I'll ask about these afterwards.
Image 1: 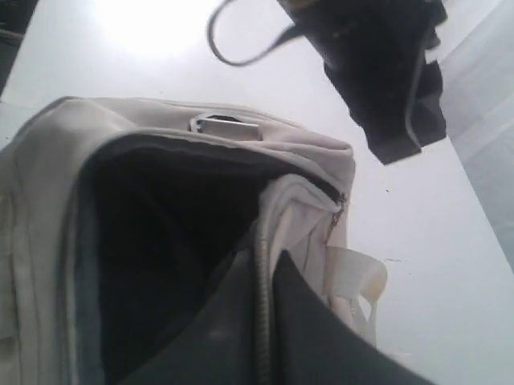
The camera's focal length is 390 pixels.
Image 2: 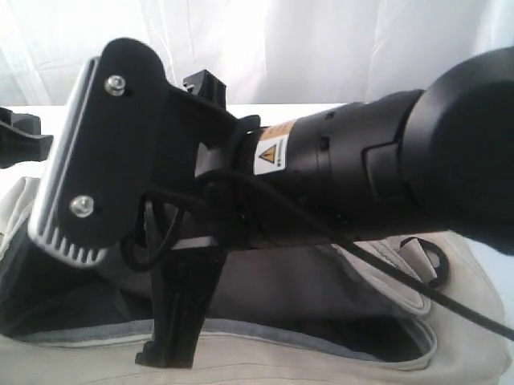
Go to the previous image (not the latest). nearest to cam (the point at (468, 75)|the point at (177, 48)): The point at (177, 48)
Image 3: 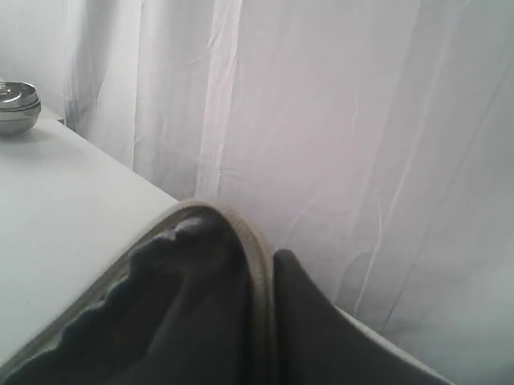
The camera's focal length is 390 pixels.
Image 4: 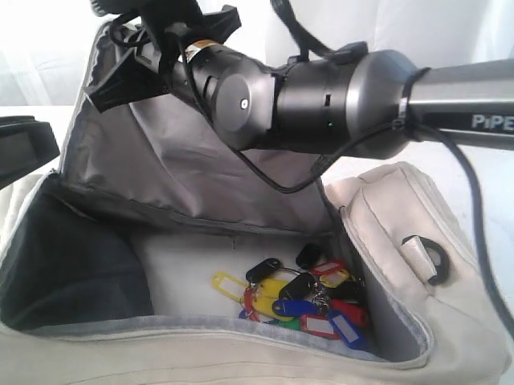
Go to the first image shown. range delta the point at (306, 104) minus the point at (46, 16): 0.162 m
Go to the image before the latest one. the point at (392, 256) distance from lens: 0.579 m
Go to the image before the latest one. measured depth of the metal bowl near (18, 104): 0.806 m
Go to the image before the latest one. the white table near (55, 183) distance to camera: 0.694 m
